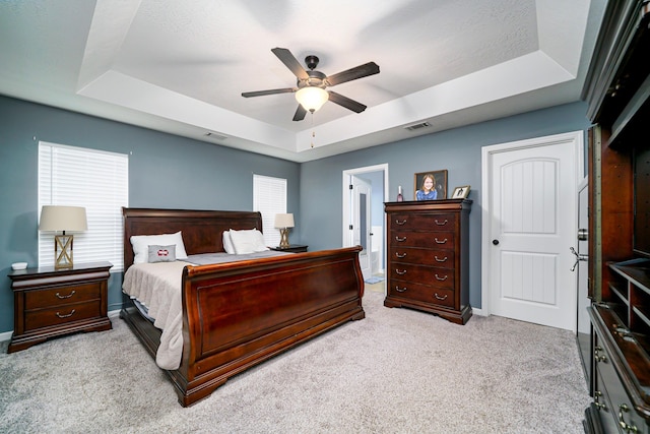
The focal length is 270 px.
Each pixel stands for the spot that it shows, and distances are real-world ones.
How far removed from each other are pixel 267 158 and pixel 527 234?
14.3ft

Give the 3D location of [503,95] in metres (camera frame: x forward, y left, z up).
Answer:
(2.85, -1.86, 1.27)

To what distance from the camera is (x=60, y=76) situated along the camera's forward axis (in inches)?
99.3

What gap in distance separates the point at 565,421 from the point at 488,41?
9.71ft

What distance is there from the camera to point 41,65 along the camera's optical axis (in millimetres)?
2348

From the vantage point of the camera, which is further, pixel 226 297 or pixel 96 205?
pixel 96 205

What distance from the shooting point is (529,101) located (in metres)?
2.94

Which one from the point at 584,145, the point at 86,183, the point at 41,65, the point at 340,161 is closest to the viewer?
the point at 41,65

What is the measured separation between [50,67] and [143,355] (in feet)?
8.76

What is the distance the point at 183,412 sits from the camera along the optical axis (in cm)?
176

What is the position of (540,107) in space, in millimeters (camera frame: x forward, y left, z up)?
(3096, -2448, 1244)

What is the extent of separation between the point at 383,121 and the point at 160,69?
273cm

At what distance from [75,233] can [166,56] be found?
7.86ft

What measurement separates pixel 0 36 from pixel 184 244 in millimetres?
2726

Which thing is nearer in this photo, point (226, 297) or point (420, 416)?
point (420, 416)

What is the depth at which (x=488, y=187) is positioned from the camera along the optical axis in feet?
11.5

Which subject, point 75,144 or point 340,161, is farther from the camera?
point 340,161

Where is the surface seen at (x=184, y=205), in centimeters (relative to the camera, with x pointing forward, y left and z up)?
(422, 218, 17)

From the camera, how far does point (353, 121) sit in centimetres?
419

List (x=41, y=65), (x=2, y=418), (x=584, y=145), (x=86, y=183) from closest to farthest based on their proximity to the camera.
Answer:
(x=2, y=418)
(x=41, y=65)
(x=584, y=145)
(x=86, y=183)

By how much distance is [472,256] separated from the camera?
11.8 feet

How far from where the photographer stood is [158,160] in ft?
13.0

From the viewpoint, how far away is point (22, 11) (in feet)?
5.70
